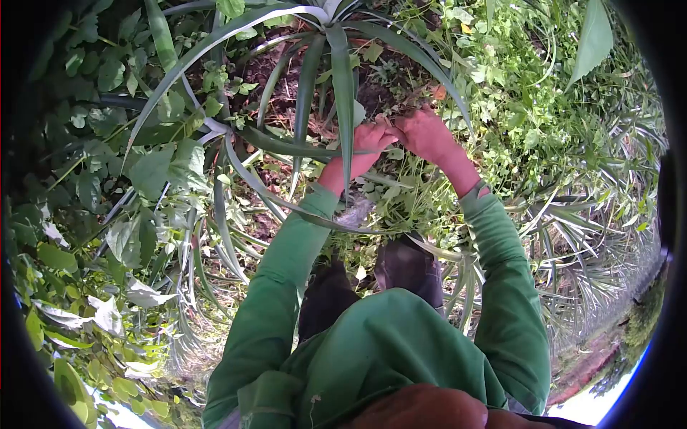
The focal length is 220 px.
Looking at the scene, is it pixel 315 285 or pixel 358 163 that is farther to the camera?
pixel 315 285

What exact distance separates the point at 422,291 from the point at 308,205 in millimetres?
378

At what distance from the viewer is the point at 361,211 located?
82.2cm

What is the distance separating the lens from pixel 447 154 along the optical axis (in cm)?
33.9

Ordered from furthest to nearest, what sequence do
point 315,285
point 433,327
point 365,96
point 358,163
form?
point 315,285 > point 365,96 > point 358,163 > point 433,327

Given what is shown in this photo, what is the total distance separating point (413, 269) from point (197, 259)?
2.632 feet

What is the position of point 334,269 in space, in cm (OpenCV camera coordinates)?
(-2.4, 26.3, 87.0)

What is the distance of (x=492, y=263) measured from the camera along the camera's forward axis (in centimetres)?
30.2

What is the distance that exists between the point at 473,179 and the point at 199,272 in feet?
3.10

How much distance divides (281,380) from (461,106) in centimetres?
54.7

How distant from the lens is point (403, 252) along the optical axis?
26.04 inches

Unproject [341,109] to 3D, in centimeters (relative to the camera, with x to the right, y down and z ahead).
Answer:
(0.2, -14.1, 30.3)

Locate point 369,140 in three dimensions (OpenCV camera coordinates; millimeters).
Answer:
(53, -117, 386)

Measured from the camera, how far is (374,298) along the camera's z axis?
0.26 meters

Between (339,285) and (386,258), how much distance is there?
0.24 meters

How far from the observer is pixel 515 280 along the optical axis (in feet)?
0.75

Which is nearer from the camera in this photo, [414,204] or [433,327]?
[433,327]

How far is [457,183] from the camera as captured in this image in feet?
1.11

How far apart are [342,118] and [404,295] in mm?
256

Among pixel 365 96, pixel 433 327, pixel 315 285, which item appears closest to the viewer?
pixel 433 327

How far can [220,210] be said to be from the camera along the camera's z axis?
1.893 ft

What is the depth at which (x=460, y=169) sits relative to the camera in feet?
1.09
